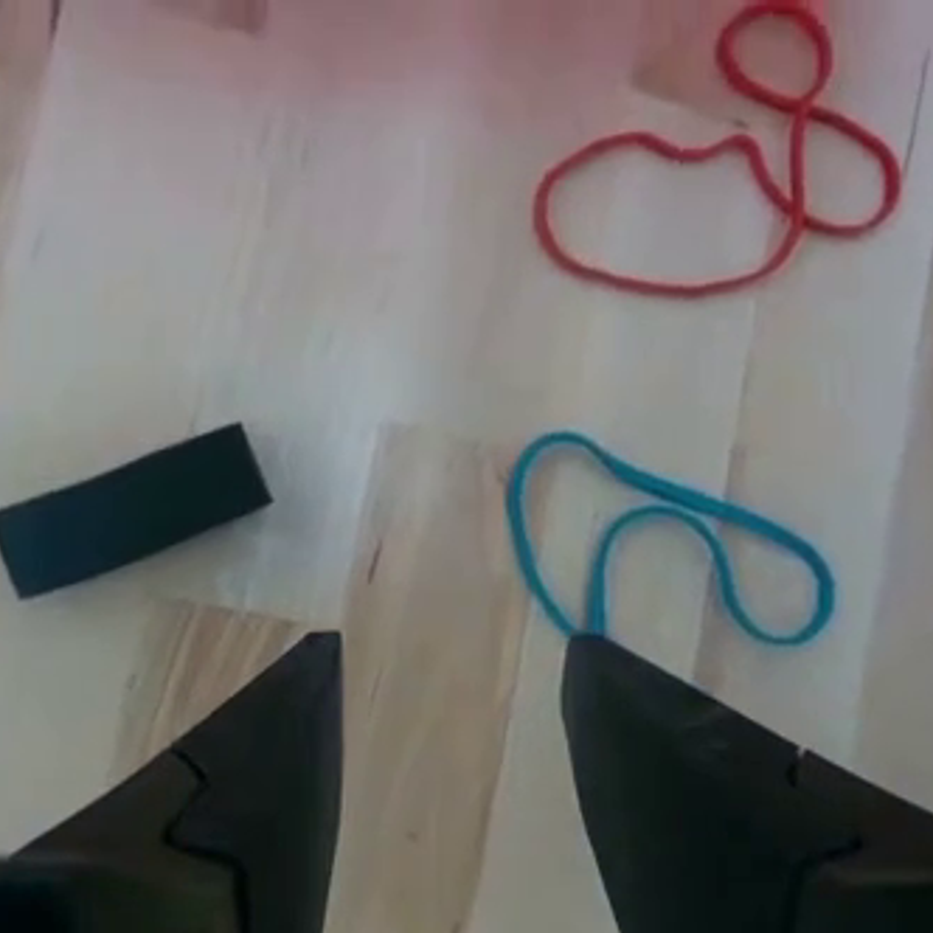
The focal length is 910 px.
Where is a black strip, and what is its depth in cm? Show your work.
Location: (91, 529)
Endpoints: (3, 559), (256, 466)
Size in the image = √((256 - 3)² + (559 - 466)²) = 270 px
Real size ≈ 5.4 cm
Depth = focal length · real size / size in the image = 910 · 5.4 / 270 = 18.2 cm
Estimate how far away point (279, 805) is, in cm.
6.8
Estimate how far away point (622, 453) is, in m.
0.219
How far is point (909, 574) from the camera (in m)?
0.231
